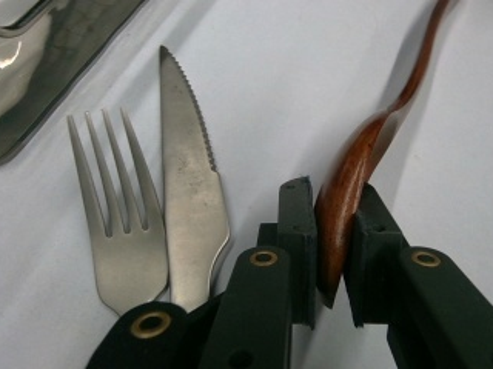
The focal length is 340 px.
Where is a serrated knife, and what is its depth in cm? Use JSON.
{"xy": [194, 206], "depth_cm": 12.0}
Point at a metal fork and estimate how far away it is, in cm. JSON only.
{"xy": [130, 248], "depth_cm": 11.2}
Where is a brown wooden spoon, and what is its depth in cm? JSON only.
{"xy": [338, 199], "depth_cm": 8.9}
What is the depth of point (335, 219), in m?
0.086
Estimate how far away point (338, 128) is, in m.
0.140
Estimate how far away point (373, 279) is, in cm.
7.5
